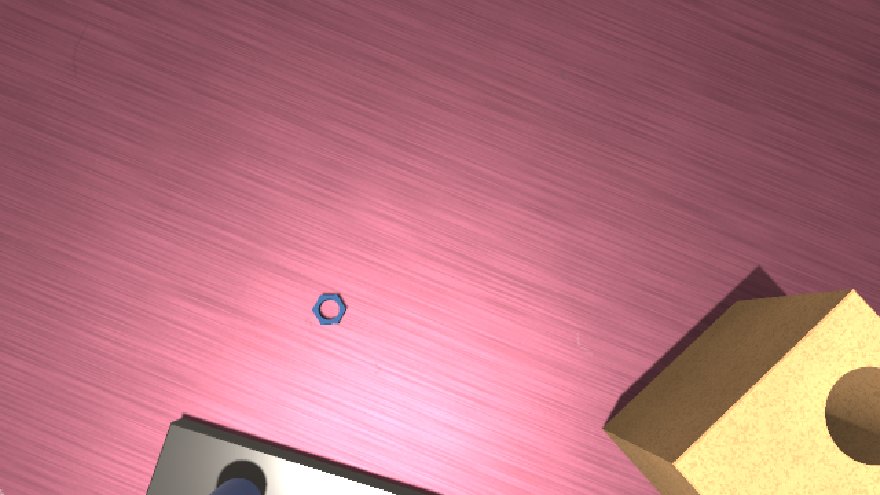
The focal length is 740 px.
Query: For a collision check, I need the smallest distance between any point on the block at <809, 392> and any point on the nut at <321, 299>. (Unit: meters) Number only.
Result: 0.094
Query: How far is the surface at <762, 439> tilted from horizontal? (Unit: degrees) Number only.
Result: 0
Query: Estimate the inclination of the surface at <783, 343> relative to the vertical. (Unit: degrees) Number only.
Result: 0
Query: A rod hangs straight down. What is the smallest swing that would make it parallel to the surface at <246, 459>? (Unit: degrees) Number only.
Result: 90
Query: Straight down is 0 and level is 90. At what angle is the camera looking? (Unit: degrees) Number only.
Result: 7
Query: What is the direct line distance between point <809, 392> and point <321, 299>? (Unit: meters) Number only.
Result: 0.145
